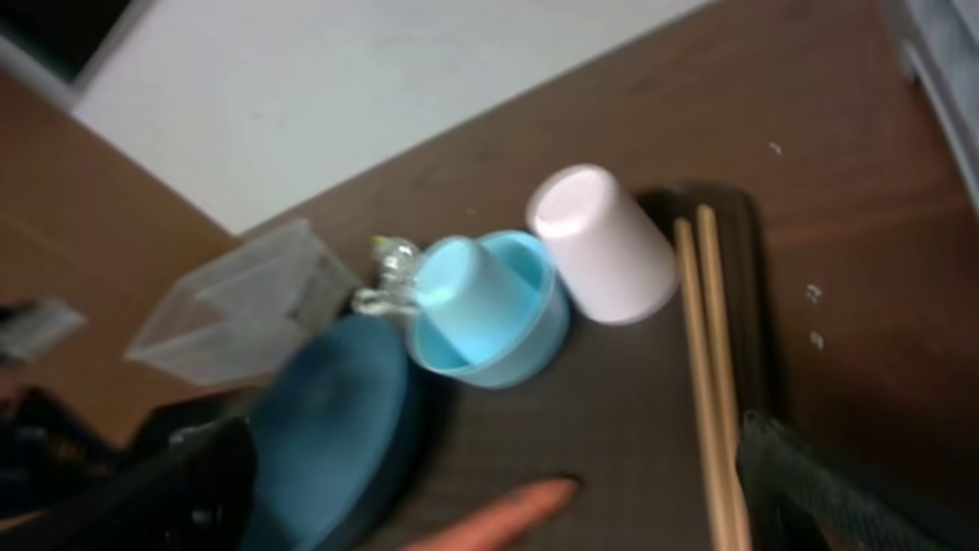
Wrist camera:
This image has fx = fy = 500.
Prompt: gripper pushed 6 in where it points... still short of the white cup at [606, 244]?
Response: yes

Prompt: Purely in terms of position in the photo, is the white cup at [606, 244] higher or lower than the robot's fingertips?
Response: The white cup at [606, 244] is higher in the photo.

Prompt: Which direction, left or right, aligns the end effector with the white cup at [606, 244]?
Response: Right, as far as I can tell.

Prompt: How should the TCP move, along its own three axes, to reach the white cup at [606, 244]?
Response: It's 2.7 in to the right, 1.3 in down and 7.7 in forward in the gripper's frame.

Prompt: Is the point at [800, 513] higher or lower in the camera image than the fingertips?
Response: The point at [800, 513] is lower in the camera image.

